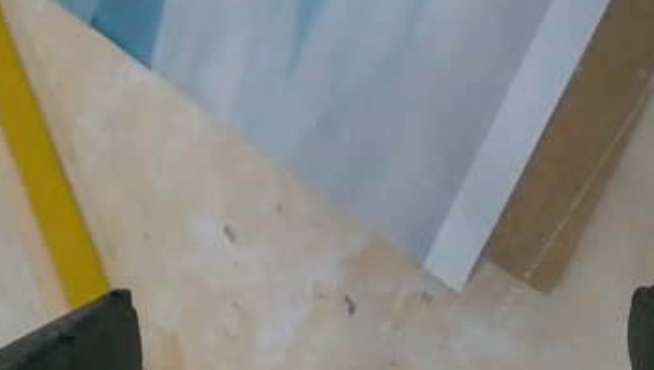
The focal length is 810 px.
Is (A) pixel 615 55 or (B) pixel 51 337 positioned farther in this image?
(A) pixel 615 55

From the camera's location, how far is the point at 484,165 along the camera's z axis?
0.224 m

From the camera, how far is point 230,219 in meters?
0.293

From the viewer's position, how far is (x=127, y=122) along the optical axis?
0.325 meters

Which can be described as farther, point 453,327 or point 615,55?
point 453,327

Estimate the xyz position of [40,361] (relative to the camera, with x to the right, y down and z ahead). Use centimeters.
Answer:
(-3.7, 2.3, 10.9)

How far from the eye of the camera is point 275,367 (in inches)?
11.08

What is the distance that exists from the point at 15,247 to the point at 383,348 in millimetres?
198

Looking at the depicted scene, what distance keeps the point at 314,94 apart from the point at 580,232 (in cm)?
9.7

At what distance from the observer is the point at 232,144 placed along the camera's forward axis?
29.1 centimetres

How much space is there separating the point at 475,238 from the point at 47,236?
0.184 metres

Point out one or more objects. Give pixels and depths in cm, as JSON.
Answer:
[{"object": "brown backing board", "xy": [632, 56], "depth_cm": 19.9}]

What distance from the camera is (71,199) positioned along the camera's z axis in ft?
1.126

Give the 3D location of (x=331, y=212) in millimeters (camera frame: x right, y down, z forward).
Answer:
(2, 9, 265)

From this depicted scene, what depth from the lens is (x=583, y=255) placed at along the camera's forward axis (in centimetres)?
21.2

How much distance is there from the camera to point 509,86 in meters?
0.219

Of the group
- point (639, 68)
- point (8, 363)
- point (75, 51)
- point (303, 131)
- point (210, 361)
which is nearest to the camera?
point (8, 363)

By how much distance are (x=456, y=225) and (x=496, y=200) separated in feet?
0.047
